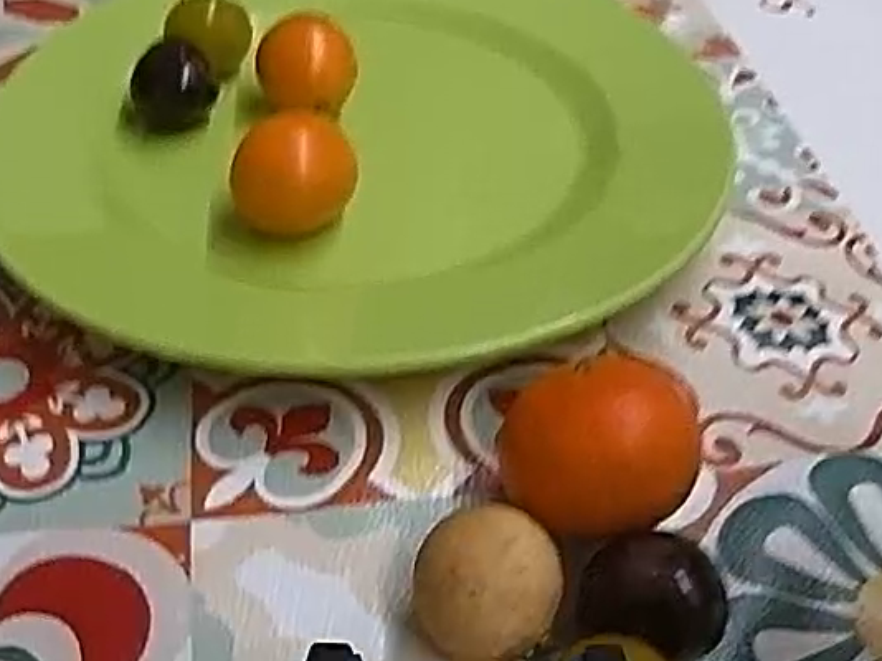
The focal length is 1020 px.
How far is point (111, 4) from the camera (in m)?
0.32
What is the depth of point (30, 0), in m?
0.37
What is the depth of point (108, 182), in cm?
27.1
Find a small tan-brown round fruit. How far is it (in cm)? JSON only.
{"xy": [489, 579], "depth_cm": 17.7}
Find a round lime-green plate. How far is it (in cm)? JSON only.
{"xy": [544, 154], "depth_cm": 29.2}
